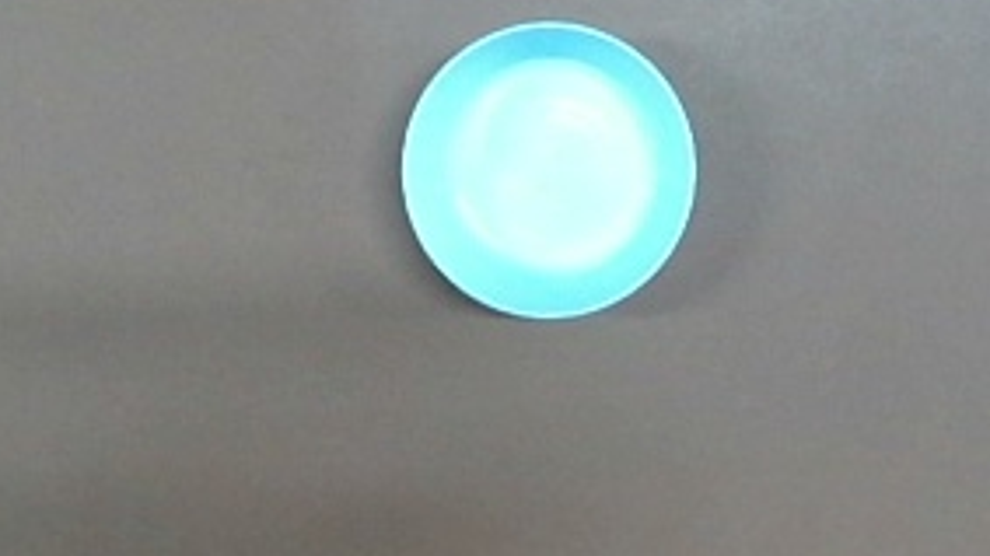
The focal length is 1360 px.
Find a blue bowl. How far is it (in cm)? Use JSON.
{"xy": [547, 169], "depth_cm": 58.9}
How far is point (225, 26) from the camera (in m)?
0.586
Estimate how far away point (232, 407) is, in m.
0.621
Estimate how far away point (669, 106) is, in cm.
55.4
